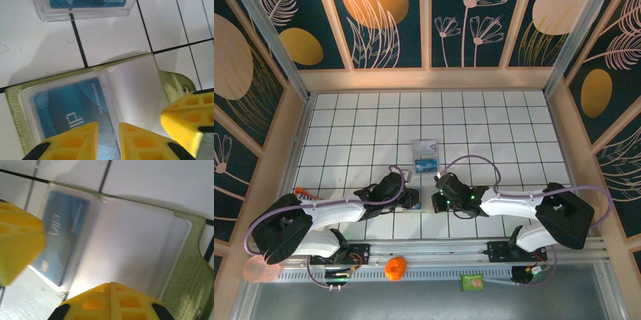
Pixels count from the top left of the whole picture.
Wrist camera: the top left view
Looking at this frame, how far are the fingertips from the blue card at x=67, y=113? 0.035 m.
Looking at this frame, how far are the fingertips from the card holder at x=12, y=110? 0.072 m.
